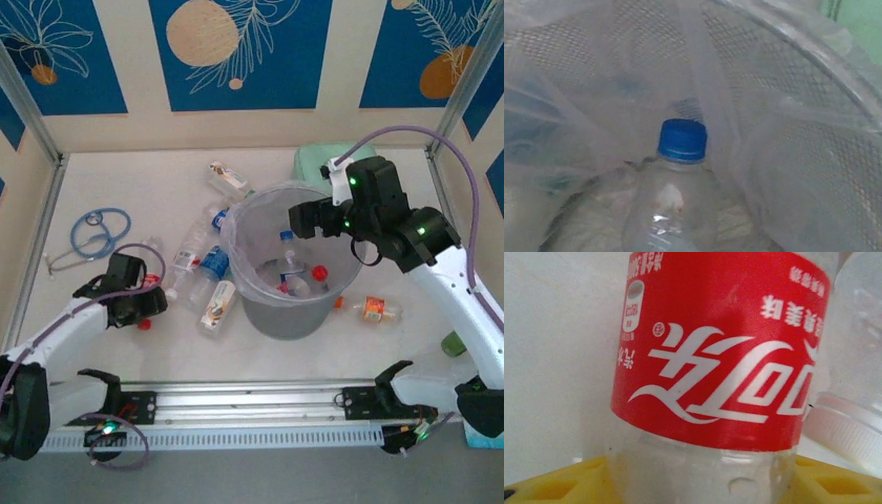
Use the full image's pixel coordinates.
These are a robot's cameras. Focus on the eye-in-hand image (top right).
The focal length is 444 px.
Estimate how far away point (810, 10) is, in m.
0.14
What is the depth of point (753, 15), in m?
0.15
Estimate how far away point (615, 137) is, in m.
0.33
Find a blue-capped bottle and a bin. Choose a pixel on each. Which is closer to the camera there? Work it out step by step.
Blue-capped bottle: pixel (666, 244), depth ≈ 27.2 cm
Bin: pixel (821, 165), depth ≈ 17.6 cm
Compare the depths: 17.6 < 27.2
Closer: bin
